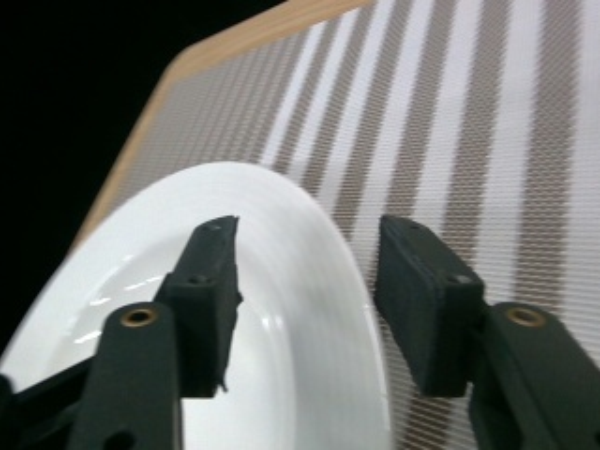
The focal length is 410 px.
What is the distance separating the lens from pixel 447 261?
7.8 cm

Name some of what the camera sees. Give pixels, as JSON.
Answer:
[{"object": "plate", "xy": [282, 374]}]

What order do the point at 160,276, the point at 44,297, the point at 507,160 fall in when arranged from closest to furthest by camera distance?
the point at 507,160, the point at 160,276, the point at 44,297

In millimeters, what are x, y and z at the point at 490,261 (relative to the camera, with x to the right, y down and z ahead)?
(56, 11, 124)

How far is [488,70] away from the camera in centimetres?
15.8

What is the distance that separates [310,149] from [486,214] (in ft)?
0.296

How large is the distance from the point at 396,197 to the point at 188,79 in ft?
0.780

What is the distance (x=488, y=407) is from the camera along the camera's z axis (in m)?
0.070

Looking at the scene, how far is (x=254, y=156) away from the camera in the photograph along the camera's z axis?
0.722 feet

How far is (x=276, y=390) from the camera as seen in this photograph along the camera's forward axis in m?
0.142

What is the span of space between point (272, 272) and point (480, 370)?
0.071 meters

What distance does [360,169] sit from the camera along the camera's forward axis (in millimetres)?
171

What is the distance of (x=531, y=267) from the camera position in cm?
11.7

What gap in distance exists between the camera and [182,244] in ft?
0.573

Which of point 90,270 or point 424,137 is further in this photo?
point 90,270

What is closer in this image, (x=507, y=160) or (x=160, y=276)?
(x=507, y=160)

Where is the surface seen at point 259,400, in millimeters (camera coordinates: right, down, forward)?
(-15, 63, 145)
